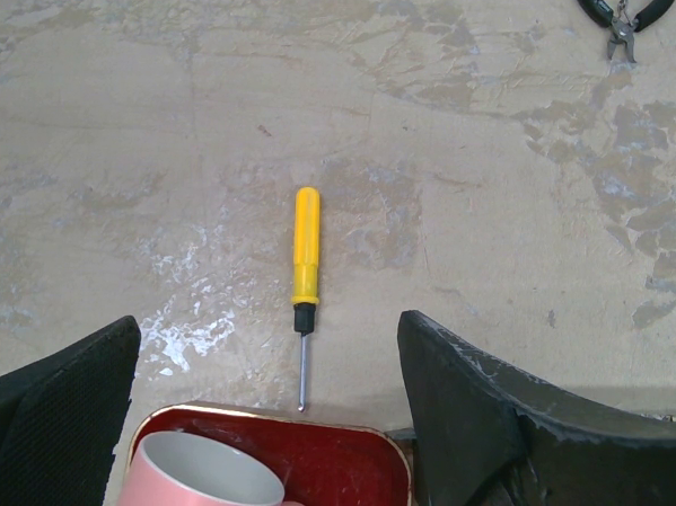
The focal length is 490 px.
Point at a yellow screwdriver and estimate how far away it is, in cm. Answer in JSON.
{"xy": [305, 298], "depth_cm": 31.3}
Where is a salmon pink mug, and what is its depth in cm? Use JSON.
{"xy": [189, 471], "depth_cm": 24.5}
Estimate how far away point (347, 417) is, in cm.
30.7
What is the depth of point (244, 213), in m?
0.35
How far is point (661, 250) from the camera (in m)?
0.33
